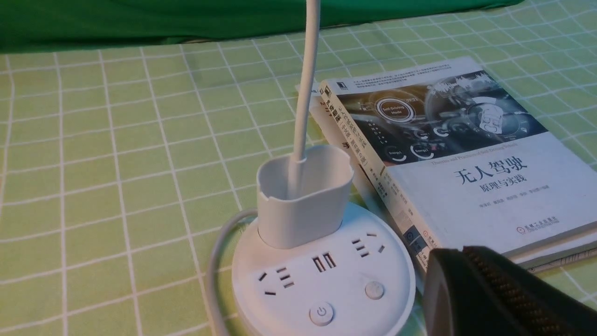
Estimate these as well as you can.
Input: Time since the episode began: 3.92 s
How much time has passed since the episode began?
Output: 3.92 seconds have passed since the episode began.
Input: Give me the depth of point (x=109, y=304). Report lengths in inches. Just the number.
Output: 12
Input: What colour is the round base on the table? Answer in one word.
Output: White
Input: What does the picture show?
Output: A book with Chinese text on its cover lies on a green tiled surface beside a round white device with an upright white holder and stem, and a dark object is partly in view at the bottom right.
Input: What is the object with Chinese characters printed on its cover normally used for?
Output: It is normally used for reading.
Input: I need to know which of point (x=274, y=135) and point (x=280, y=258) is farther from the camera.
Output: point (x=274, y=135)
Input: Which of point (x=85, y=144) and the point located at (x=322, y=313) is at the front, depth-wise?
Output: point located at (x=322, y=313)
